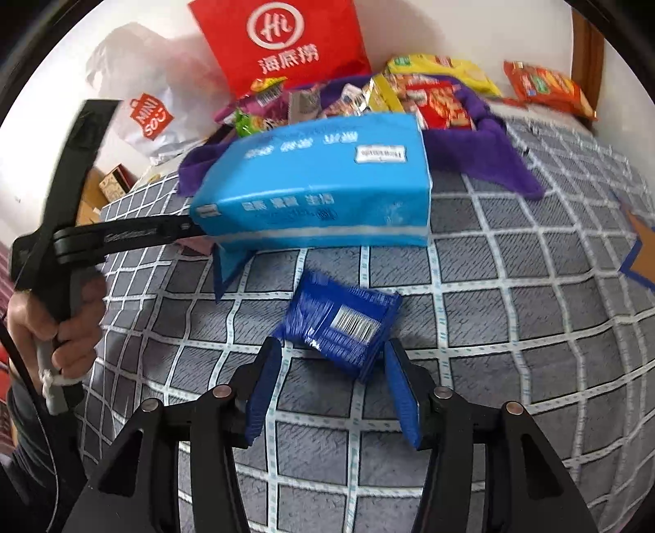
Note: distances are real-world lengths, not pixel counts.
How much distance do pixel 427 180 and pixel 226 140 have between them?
0.317 metres

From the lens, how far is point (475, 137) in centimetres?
15.0

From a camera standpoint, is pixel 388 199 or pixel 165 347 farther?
pixel 165 347

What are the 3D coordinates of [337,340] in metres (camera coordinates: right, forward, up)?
(0.003, 0.124, -0.031)

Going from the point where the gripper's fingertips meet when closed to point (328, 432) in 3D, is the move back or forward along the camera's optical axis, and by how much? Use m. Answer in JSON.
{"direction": "back", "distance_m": 0.026}

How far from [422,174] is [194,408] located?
0.136 meters

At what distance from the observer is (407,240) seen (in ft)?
0.485

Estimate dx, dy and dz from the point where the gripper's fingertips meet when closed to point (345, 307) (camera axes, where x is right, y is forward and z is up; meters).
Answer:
(0.006, 0.003, 0.021)

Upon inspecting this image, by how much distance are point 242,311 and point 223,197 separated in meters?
0.075

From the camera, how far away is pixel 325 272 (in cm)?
16.0

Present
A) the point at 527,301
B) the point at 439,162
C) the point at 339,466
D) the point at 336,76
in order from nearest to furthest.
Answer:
1. the point at 339,466
2. the point at 527,301
3. the point at 439,162
4. the point at 336,76

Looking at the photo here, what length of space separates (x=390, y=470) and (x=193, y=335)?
15.3cm

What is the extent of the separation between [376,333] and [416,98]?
0.643 feet

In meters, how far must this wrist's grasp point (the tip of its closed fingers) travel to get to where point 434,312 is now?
0.058

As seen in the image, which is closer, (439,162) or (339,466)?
(339,466)

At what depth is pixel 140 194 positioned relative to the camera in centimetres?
31.2

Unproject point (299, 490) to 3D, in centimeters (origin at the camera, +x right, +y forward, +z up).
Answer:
(-1.7, 9.4, -10.7)

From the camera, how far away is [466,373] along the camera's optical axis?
10.6cm

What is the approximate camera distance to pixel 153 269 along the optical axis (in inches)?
8.35

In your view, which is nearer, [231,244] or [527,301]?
[527,301]

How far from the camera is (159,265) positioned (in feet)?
0.697

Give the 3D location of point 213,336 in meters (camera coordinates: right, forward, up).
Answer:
(-0.081, 0.155, -0.039)

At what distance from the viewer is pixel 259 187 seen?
133 millimetres

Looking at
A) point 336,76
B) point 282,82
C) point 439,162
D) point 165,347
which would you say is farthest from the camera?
point 336,76

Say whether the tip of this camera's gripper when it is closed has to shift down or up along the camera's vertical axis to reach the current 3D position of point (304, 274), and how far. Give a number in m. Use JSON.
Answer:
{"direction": "up", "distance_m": 0.039}

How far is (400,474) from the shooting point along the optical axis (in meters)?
0.089

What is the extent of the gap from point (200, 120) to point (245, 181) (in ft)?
1.159
